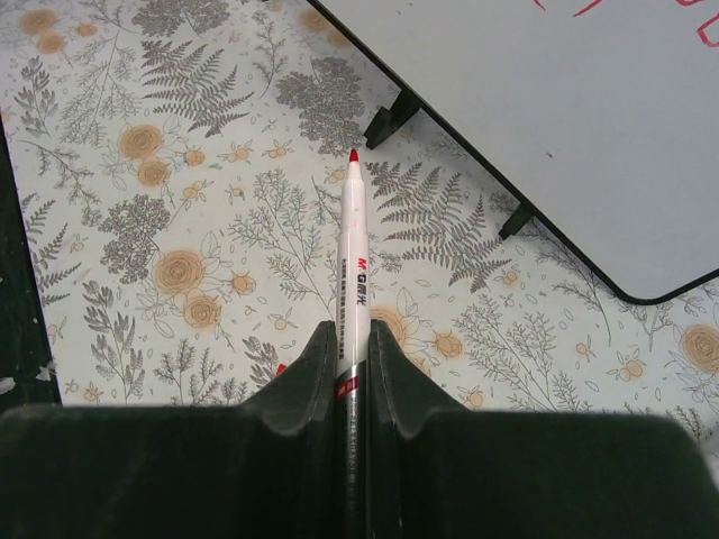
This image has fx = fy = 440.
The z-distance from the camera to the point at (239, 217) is 38.7 cm.
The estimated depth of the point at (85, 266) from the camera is 36.4 cm.
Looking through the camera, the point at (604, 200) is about 32.2 cm away.
